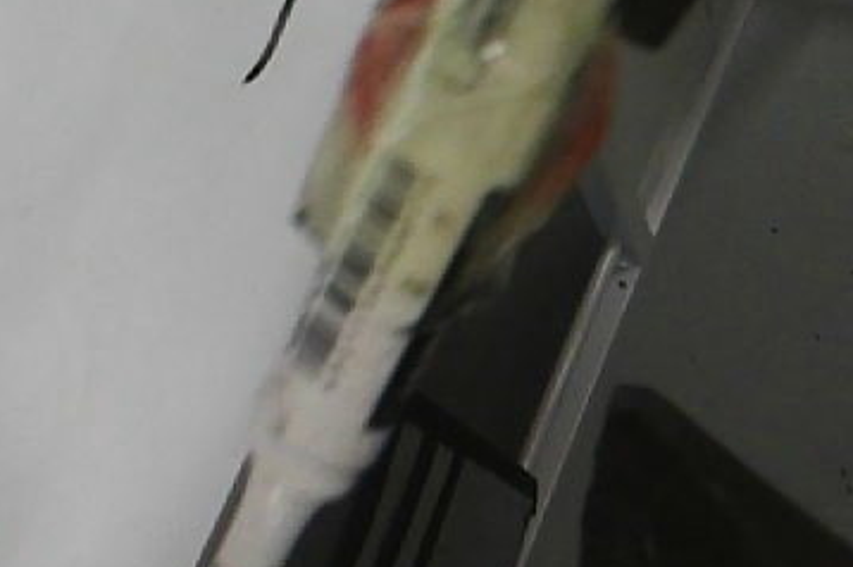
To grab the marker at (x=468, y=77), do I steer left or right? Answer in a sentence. The side of the gripper that the marker at (x=468, y=77) is on is the right.
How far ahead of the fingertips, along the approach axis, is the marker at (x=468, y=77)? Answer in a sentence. The gripper's remaining advance to be level with the marker at (x=468, y=77) is 0.010 metres.
